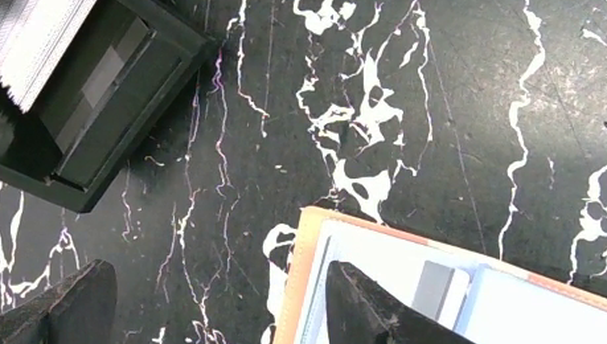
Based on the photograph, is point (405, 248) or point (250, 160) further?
point (250, 160)

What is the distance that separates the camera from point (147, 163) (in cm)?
31.7

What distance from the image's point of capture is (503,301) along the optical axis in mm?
235

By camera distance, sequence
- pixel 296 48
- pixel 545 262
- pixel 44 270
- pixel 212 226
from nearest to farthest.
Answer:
pixel 545 262 < pixel 296 48 < pixel 212 226 < pixel 44 270

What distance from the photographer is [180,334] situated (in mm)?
312

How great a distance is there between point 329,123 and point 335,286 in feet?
0.489

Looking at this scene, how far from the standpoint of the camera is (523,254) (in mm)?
243

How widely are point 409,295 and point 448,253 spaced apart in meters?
0.025

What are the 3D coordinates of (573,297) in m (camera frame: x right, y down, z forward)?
(0.101, 0.048, 0.224)

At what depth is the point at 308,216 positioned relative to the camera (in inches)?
10.58

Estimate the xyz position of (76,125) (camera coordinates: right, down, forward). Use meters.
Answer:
(-0.129, -0.027, 0.315)

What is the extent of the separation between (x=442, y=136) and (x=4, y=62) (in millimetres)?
238

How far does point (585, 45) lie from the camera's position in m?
0.232

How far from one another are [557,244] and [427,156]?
2.44 inches

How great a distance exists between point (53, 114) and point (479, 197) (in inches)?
9.12

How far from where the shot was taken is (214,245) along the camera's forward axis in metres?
0.301

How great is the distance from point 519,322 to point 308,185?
0.109m

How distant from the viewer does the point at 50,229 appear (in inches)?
13.74

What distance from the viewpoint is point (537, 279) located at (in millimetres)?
232

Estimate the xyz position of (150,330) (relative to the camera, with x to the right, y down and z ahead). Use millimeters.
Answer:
(-89, 92, 321)

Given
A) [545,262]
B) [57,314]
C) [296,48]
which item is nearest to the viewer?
[57,314]

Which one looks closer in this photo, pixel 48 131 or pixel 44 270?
pixel 48 131

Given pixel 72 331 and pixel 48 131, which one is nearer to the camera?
pixel 72 331
